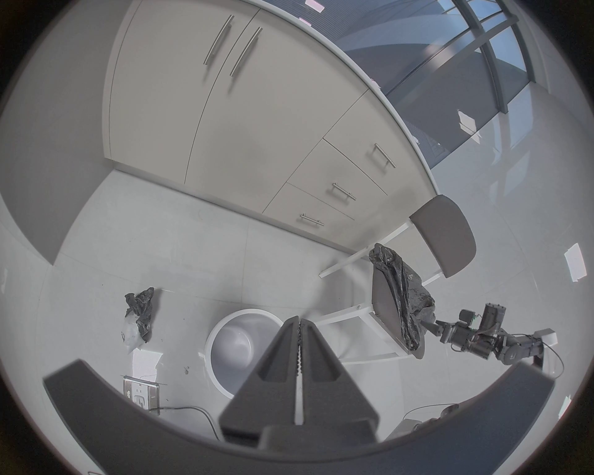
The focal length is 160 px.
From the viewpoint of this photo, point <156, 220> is 53 centimeters away.
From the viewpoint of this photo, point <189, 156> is 47 centimeters away.
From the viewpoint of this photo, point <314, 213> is 79 centimeters away.
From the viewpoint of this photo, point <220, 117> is 39 centimeters away.
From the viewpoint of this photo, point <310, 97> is 37 centimeters away.
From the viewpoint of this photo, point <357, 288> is 113 centimeters away.
